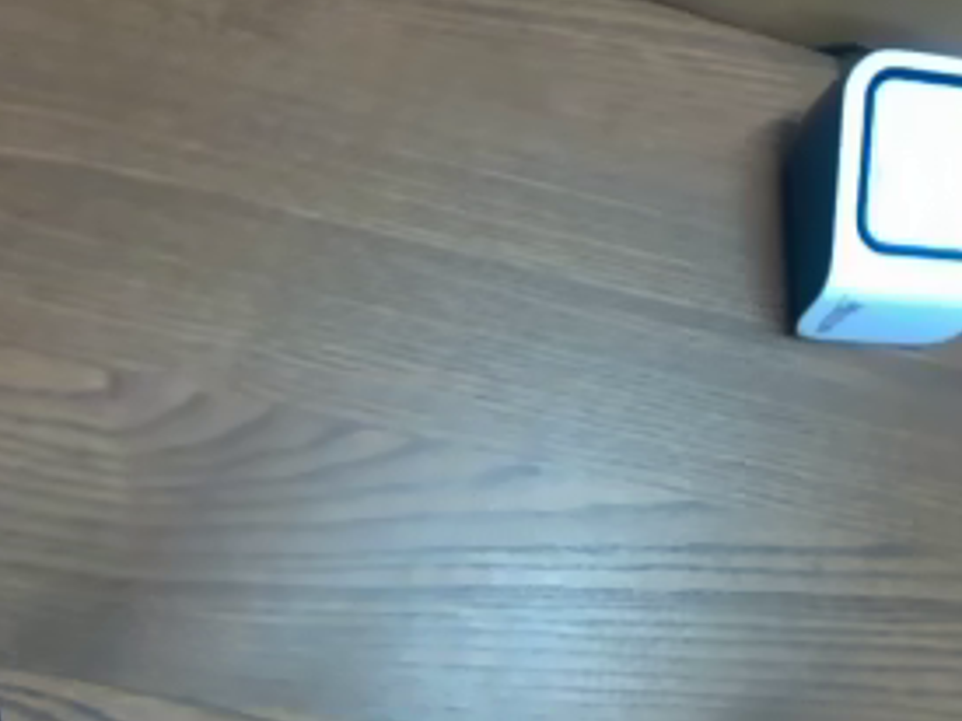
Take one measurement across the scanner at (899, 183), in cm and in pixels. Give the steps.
Physical span ≈ 14.0 cm
Edges: (899, 50), (899, 344)
Apparent span = 344 − 50 = 294 px
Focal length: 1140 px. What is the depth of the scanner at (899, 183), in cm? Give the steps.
Distance from the camera = focal length × physical span ÷ apparent span = 1140 × 14.0 ÷ 294 = 54.3 cm
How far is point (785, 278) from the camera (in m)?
0.574
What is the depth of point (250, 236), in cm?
50.9
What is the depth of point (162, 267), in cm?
49.5
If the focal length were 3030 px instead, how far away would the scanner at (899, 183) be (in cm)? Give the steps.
Distance from the camera = focal length × physical span ÷ apparent span = 3030 × 14.0 ÷ 294 = 144.3 cm
